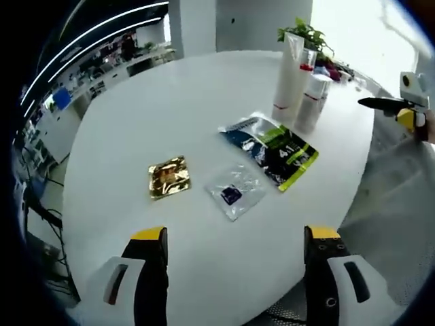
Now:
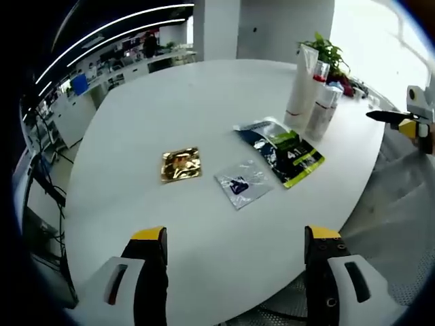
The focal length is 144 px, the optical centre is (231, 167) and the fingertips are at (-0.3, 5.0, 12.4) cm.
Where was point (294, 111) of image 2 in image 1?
[282, 105]
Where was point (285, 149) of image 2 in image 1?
[276, 147]
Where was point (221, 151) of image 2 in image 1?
[209, 158]
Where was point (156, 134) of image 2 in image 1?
[140, 145]
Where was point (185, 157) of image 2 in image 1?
[171, 169]
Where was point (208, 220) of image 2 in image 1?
[204, 235]
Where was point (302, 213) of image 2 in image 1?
[298, 216]
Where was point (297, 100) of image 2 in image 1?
[284, 92]
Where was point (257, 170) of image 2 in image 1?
[249, 175]
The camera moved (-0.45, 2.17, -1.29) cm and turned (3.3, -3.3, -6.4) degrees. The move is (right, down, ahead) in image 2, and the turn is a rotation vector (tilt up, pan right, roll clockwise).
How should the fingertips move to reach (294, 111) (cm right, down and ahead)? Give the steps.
Match in image 1: (282, 105)
Lens distortion: too large to triangulate
Depth by eye: about 27.0 cm
Right of the camera: about 13.5 cm
Down from the camera: about -11.9 cm
Offset = (right, down, depth) - fingertips = (13.5, -11.9, 27.0) - (-0.3, 5.0, 12.4) = (13.8, -16.9, 14.6) cm
Between the fingers? no
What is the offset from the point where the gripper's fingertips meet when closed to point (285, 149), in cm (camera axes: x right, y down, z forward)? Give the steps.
Match in image 1: (276, 147)
Lens distortion: small
Without the rotation = (276, 147) rotated by (-3.3, 3.3, 6.4) degrees = (287, 161)
Shift in y = 161 - 149 = 12 px
Pixels from centre = 161 - 167 = -6 px
Depth = (focal length * move down - pixels from centre * move ahead) / shift = (144 * 2.17 - (-6) * (-1.29)) / 12 = (312.48 - 7.74) / 12 = 304.74 / 12 = 25.4 cm
Right of the camera: about 10.0 cm
Down from the camera: about -3.4 cm
Offset = (right, down, depth) - fingertips = (10.0, -3.4, 25.4) - (-0.3, 5.0, 12.4) = (10.3, -8.4, 13.0) cm
Between the fingers? no
